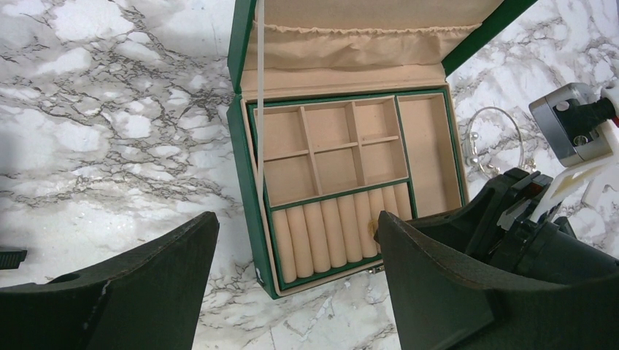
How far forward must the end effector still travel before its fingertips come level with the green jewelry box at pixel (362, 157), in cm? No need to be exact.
13 cm forward.
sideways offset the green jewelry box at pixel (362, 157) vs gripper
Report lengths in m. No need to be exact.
Probably 0.06 m right.
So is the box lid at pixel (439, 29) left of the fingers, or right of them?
The answer is right.
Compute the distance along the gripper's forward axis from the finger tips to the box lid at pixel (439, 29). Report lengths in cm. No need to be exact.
Looks like 19 cm.
